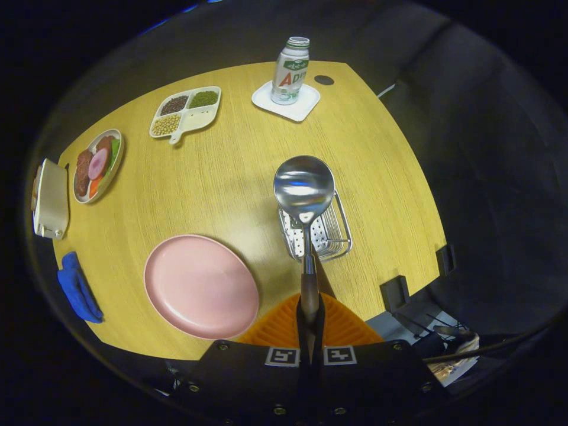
> How far is it from the glossy pink plate at (200, 286) over to the wood-grain table at (225, 177)? (in millimeters) Tell me briefly.
Roughly 217 millimeters.
> Depth reading at the wood-grain table at (225, 177)? (in millimeters) Tell me briefly.
Roughly 331 millimeters.
> Does the spot at pixel (442, 209) sit beyond the 1000 millimeters mark from the camera? Yes or no?
No.
> which one closer to camera, the spot at pixel (286, 206) or the spot at pixel (210, 235)? Answer in a sentence.
The spot at pixel (286, 206) is closest.
> How far is the glossy pink plate at (200, 286) from me, looking through this camera? (in millimeters) Tell me briefly.
Around 279 millimeters.
> For this image, determine the depth of the spot at pixel (380, 311). (in millimeters) Tell me briefly.
Close to 297 millimeters.
> The spot at pixel (193, 231) — depth? (in millimeters) Tell me briefly.
Depth: 305 millimeters.
